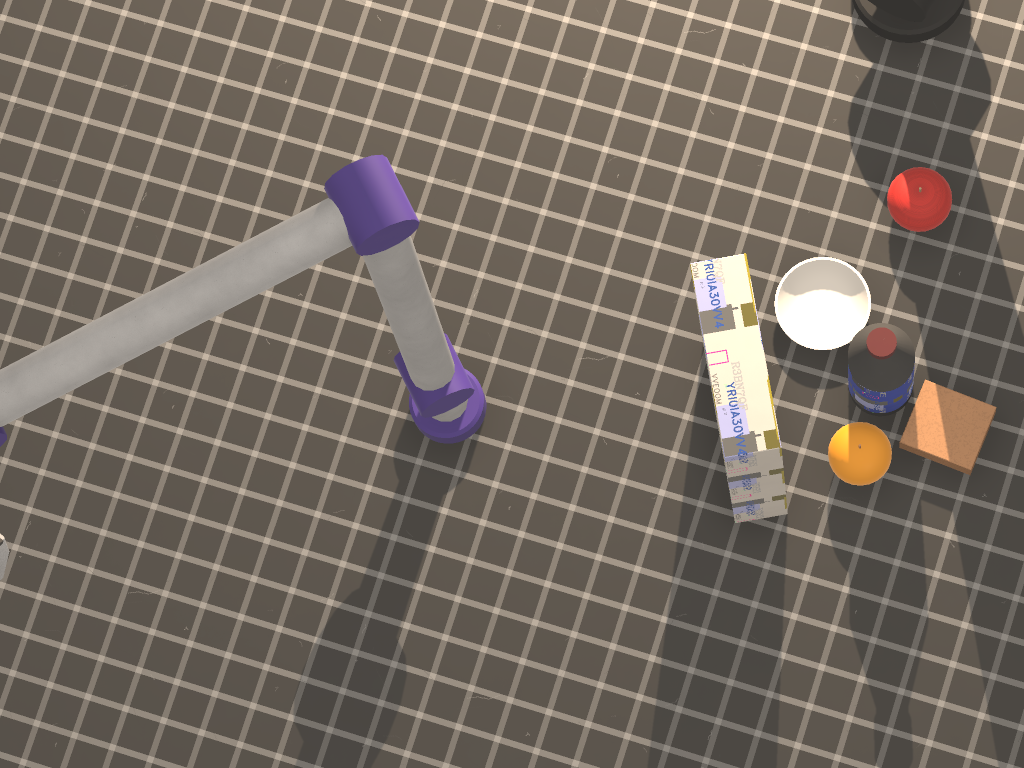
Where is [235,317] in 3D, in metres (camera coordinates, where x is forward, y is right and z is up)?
(3.999, -0.295, 0.071)

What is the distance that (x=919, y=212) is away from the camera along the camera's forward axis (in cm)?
390.0

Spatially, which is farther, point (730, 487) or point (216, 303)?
point (730, 487)

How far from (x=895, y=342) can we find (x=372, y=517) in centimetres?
59.3

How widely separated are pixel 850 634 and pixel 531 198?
0.578 meters

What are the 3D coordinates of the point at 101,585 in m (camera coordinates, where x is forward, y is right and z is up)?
(3.945, -0.432, -0.212)

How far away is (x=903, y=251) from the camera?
395.0 centimetres

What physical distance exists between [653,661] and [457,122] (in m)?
0.623

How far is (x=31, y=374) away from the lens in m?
3.337

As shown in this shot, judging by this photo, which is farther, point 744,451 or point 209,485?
point 209,485

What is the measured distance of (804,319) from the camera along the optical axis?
155.07 inches

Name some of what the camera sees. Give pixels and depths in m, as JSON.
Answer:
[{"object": "bowl", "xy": [822, 303], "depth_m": 3.941}, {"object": "bottle", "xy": [881, 369], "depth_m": 3.767}]

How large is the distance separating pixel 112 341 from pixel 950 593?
1.010 meters

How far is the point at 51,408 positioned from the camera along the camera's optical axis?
13.105 ft

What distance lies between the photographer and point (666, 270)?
396.9 centimetres

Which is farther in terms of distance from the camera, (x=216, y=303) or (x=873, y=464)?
(x=873, y=464)

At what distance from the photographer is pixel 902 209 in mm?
3906

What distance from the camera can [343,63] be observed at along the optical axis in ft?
13.303
